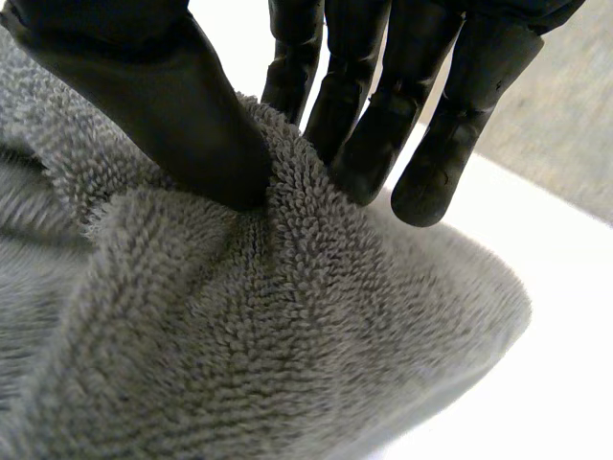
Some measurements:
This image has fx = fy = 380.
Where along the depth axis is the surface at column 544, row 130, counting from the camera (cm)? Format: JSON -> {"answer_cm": 56.2}
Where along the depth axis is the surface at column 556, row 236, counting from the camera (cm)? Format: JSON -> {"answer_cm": 42.4}
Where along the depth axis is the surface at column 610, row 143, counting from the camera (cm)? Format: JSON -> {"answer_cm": 50.4}
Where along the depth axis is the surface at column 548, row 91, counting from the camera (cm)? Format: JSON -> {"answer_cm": 55.3}
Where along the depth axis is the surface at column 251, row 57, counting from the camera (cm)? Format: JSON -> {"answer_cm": 66.1}
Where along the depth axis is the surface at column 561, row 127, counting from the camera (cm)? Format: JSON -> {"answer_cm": 54.5}
